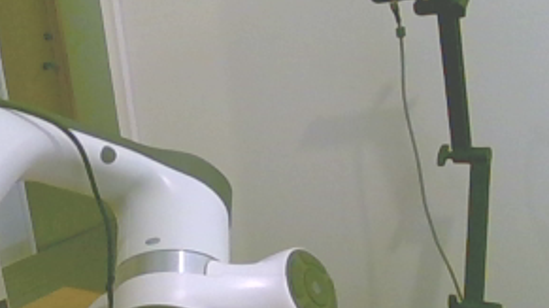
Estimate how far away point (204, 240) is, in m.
0.59
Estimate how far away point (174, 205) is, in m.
0.60
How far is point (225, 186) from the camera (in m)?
0.64
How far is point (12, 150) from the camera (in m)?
0.50
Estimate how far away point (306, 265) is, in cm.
59.2
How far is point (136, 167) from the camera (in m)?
0.60
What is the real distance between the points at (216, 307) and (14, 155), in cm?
18.7
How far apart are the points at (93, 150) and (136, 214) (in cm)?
6.8
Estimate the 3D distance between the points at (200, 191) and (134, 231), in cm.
6.4
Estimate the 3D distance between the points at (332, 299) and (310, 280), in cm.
2.9
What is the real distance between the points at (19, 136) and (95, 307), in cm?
26.2
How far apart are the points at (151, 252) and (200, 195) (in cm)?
6.8
